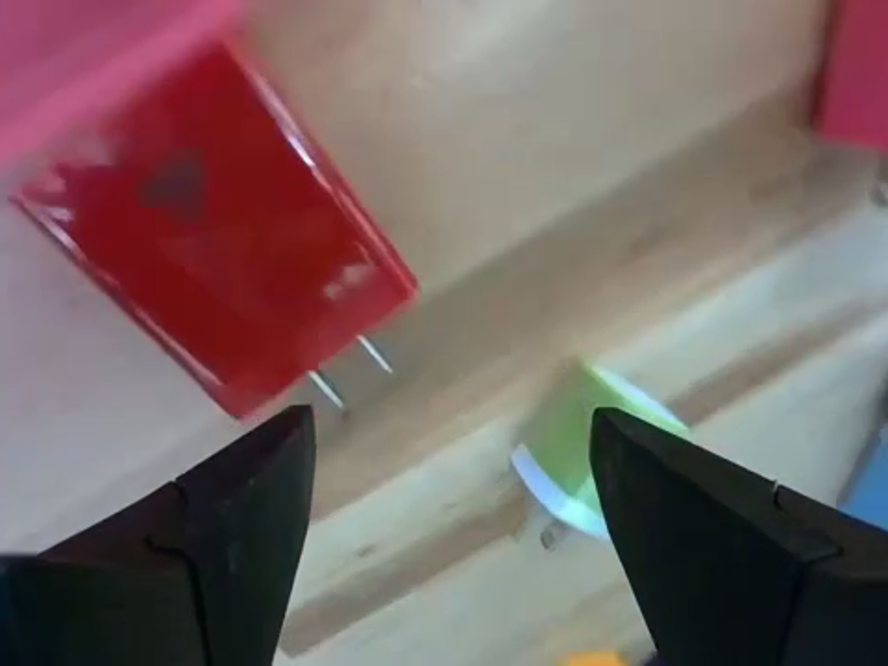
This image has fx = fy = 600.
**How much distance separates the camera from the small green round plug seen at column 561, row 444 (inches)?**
6.0 in.

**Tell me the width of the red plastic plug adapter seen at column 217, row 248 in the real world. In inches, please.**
2.1 in.

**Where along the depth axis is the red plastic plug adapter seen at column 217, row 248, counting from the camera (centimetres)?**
10.2 cm.

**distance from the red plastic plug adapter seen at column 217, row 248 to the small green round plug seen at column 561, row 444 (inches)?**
3.9 in.

